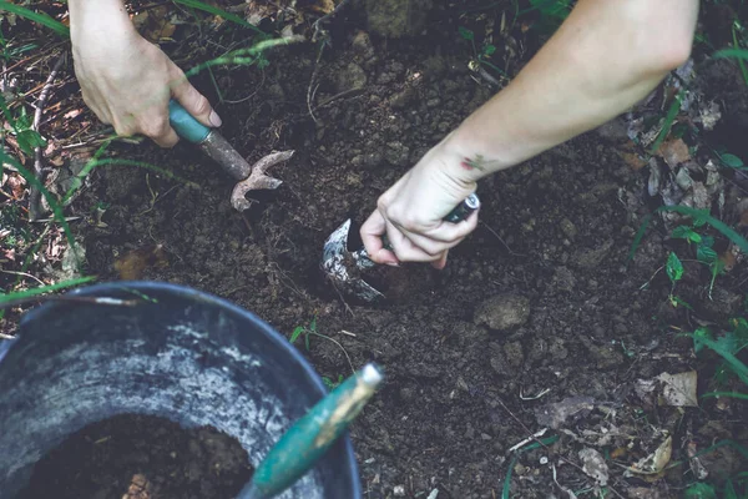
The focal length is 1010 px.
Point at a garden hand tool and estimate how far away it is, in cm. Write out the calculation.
Pixel: (362, 260)
Edges: (328, 275), (479, 201)
Size in pixels = √((479 − 328)² + (275 − 201)²) = 168 px
Physical size ≈ 17.9 cm
Distance = focal length × physical size ÷ size in pixels = 1010 × 17.9 ÷ 168 = 107.6 cm
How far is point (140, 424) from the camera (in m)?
0.977
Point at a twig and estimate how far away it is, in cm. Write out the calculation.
Pixel: (38, 150)
Edges: (30, 220), (62, 53)
Size in pixels = √((62 − 30)² + (220 − 53)²) = 170 px
Physical size ≈ 18.1 cm
Distance = focal length × physical size ÷ size in pixels = 1010 × 18.1 ÷ 170 = 107.5 cm
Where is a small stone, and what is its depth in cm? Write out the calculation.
Pixel: (503, 312)
Edges: (474, 317), (529, 307)
Size in pixels = √((529 − 474)² + (317 − 307)²) = 56 px
Physical size ≈ 5.8 cm
Distance = focal length × physical size ÷ size in pixels = 1010 × 5.8 ÷ 56 = 104.6 cm
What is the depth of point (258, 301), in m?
1.061
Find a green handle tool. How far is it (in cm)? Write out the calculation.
Pixel: (208, 141)
Edges: (168, 107), (248, 176)
Size in pixels = √((248 − 168)² + (176 − 107)²) = 106 px
Physical size ≈ 10.7 cm
Distance = focal length × physical size ÷ size in pixels = 1010 × 10.7 ÷ 106 = 102.0 cm
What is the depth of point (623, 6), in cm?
82.4
